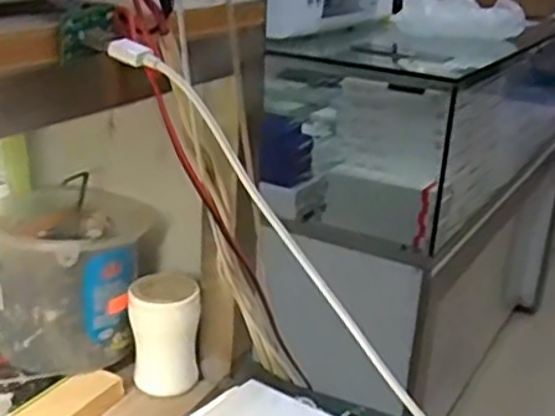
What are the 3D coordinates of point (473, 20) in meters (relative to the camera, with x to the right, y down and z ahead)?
(0.375, -0.358, 1.459)

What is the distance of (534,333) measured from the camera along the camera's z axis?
2.347m

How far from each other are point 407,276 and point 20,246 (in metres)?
0.760

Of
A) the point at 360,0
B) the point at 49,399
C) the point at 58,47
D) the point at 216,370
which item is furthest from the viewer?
the point at 360,0

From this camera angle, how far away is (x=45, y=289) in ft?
1.857

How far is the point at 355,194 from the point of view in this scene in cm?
122.2

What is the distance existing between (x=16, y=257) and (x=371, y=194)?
73.8 centimetres

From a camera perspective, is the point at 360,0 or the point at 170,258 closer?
the point at 170,258

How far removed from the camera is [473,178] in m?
1.298

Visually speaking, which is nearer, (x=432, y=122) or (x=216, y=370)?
(x=216, y=370)

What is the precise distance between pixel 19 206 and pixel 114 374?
0.160 meters

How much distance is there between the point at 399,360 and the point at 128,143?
717mm

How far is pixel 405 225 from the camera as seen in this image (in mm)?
1185

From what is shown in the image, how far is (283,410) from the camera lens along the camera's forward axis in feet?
1.783

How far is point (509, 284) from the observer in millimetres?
2091

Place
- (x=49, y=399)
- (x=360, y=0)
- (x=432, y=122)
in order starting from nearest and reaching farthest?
1. (x=49, y=399)
2. (x=432, y=122)
3. (x=360, y=0)

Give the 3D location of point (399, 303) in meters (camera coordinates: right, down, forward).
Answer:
(0.192, 0.151, 1.198)

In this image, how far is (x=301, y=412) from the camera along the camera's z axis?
1.773ft

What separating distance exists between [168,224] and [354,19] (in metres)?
1.014

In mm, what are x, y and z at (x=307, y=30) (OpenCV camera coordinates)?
(51, -305, 1313)

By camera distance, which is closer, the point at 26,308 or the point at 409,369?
the point at 26,308

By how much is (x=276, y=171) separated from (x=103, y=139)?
66.1cm

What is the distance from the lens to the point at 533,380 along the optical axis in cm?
231.6
